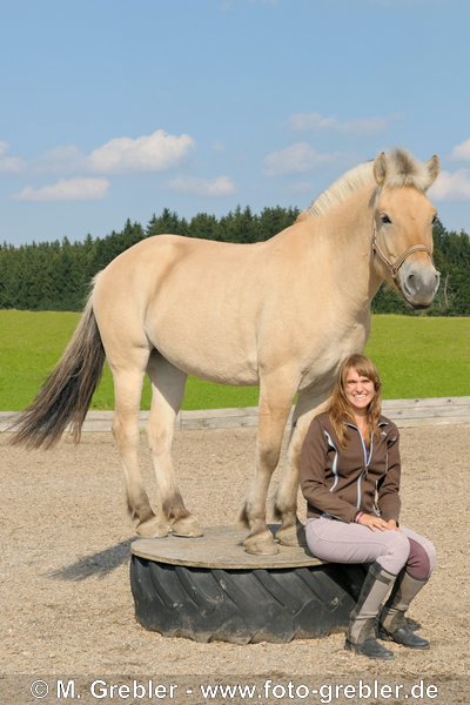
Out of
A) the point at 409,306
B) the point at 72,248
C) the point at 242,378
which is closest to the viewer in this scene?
the point at 409,306

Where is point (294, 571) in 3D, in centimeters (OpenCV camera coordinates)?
(29, 106, 441)

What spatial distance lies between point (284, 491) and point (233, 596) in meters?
0.77

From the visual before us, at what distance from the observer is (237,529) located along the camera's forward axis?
520 centimetres

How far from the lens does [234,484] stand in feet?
29.5

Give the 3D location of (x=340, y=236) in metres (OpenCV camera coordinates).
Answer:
(0.54, -0.59, 4.63)

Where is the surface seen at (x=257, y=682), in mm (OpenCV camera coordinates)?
(97, 1394, 3838)

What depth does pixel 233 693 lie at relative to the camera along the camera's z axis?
369cm

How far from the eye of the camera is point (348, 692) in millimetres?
3686

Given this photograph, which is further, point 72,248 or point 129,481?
point 72,248

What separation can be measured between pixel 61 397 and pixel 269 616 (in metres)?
2.22

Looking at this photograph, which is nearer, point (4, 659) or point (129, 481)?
point (4, 659)

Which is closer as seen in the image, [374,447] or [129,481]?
[374,447]

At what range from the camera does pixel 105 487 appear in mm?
8930

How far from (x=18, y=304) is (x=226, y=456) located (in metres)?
42.1

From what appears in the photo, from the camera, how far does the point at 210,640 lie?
14.7 feet

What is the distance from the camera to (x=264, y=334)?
15.0 ft

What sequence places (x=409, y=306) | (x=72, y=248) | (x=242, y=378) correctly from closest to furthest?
(x=409, y=306) < (x=242, y=378) < (x=72, y=248)

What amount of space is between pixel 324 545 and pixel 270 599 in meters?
0.39

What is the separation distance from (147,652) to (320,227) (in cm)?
230

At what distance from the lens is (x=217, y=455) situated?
35.1ft

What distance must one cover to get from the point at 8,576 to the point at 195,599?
1934 mm

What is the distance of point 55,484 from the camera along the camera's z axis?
9133mm
